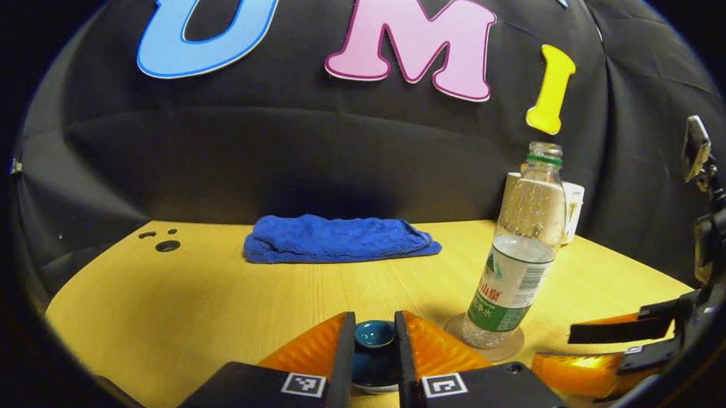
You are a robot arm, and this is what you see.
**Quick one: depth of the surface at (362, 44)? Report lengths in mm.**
Close to 353 mm.

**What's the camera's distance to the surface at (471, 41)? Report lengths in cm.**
Around 37.6 cm.

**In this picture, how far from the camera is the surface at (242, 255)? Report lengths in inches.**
Depth: 14.7 in.

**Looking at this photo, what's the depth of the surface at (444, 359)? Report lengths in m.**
Its depth is about 0.081 m.

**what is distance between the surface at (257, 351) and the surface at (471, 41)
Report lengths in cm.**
It comes to 68.5 cm.

